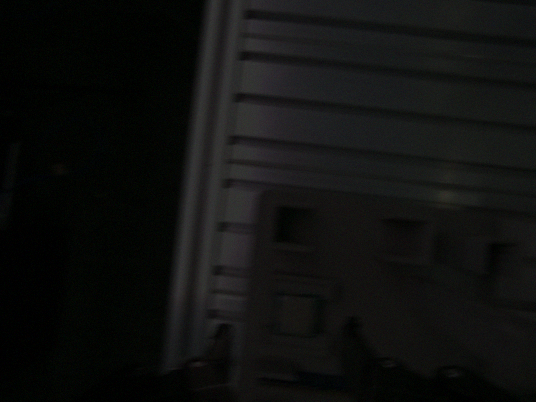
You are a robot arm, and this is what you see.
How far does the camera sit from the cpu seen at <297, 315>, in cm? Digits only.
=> 28.0
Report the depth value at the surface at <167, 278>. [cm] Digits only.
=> 115.1
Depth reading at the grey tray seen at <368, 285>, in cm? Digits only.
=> 29.2
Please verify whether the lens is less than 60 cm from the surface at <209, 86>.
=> Yes
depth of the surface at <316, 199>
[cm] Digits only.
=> 29.8
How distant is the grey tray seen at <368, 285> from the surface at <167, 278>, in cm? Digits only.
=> 98.0
